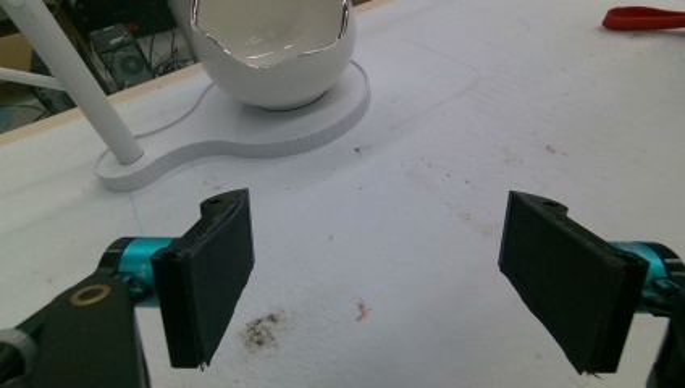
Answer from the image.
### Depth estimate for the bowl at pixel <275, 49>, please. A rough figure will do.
around 348mm

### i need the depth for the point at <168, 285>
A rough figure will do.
around 68mm

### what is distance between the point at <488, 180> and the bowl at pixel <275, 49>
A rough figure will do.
around 238mm

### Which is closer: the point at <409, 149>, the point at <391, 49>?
the point at <409, 149>

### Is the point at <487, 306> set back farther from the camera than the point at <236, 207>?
yes

